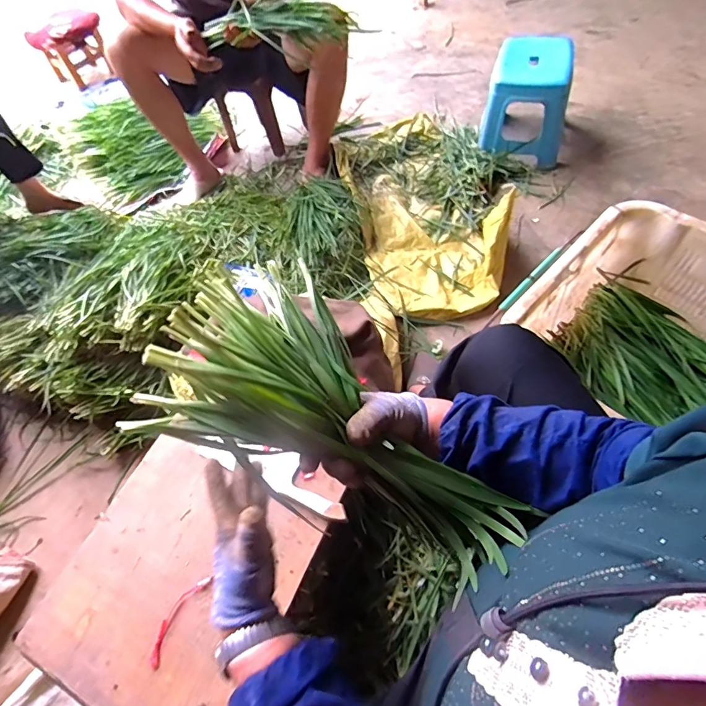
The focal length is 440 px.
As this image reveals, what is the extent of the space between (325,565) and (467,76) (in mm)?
1971

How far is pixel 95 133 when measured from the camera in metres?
1.681

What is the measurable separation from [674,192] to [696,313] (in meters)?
0.694

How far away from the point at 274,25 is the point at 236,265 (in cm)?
60.6

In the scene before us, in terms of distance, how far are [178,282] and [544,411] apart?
39.01 inches

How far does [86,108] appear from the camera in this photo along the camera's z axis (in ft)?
5.611

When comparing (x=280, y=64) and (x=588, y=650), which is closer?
(x=588, y=650)

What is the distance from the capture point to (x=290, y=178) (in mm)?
1564

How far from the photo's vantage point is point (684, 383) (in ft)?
2.781

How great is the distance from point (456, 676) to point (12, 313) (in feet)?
4.381

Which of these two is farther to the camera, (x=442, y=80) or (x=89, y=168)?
(x=442, y=80)

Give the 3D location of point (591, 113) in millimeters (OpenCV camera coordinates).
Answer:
(867, -874, 1596)

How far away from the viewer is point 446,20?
84.15 inches

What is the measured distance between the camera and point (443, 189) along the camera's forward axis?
1425mm

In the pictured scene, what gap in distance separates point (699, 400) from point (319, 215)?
1023 millimetres

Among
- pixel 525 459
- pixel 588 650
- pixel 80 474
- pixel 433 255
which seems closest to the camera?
pixel 588 650

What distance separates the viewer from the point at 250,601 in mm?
404

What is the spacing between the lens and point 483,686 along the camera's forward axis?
0.923 ft

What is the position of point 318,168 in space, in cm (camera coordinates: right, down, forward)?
(-11.5, -60.5, 143.9)

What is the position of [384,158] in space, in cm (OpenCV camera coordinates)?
(11.5, -69.7, 157.5)

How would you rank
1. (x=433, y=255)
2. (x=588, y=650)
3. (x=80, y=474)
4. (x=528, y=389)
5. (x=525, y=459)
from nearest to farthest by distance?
(x=588, y=650) → (x=525, y=459) → (x=528, y=389) → (x=80, y=474) → (x=433, y=255)

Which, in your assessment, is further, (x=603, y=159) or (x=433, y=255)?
(x=603, y=159)

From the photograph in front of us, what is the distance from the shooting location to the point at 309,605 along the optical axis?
839 mm
